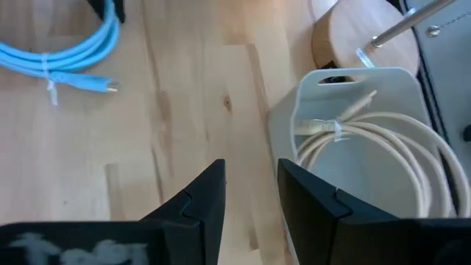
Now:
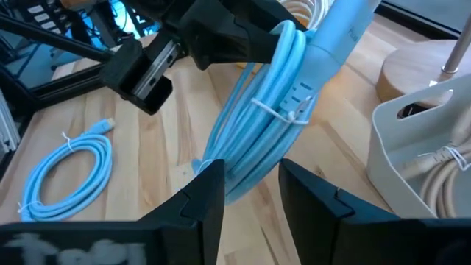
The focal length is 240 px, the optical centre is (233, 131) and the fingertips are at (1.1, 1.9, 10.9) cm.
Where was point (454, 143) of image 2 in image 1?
[342, 118]
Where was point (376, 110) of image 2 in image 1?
[307, 76]
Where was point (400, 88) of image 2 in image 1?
[333, 43]
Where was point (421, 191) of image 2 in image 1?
[299, 147]
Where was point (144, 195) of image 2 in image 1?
out of view
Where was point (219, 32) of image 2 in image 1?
out of view
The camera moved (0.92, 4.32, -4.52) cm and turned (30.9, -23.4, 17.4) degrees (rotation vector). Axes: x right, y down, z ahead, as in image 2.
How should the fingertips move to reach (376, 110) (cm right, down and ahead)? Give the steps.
Match in image 1: (307, 76)
Lens distortion: small
With the camera's turn undone = (307, 76) rotated by (-30.9, 23.4, -17.4) degrees = (433, 168)
Parallax in y = 168 - 110 = 58 px
Pixels from centre = 168 - 131 = 37 px
Depth = (focal length × move down - pixels from centre × move ahead) / parallax = (240 × 4.32 - 37 × (-4.52)) / 58 = (1036.8 - (-167.24)) / 58 = 1204.04 / 58 = 20.8 cm
Right of the camera = (x - centre x) × depth / focal length = (376 - 233) × 20.8 / 240 = 12.4 cm
Down from the camera = (y - centre y) × depth / focal length = (110 - 131) × 20.8 / 240 = -1.8 cm
From the fingertips = (right, down, depth) - fingertips = (12.4, -1.8, 20.8) - (1.1, 1.9, 10.9) = (11.3, -3.7, 9.9) cm
Would the fingertips close on that exact spot? no
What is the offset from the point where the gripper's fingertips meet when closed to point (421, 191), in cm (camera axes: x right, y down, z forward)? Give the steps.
Match in image 1: (299, 147)
Lens distortion: small
With the camera's turn undone = (299, 147) rotated by (-30.9, 23.4, -17.4) degrees = (487, 269)
Parallax in y = 269 - 191 = 78 px
Pixels from centre = 269 - 131 = 138 px
Depth = (focal length × move down - pixels from centre × move ahead) / parallax = (240 × 4.32 - 138 × (-4.52)) / 78 = (1036.8 - (-623.76)) / 78 = 1660.56 / 78 = 21.3 cm
Right of the camera ≈ 16.9 cm
Down from the camera ≈ 5.4 cm
From the fingertips = (right, down, depth) - fingertips = (16.9, 5.4, 21.3) - (1.1, 1.9, 10.9) = (15.8, 3.5, 10.4) cm
Would the fingertips close on that exact spot? no
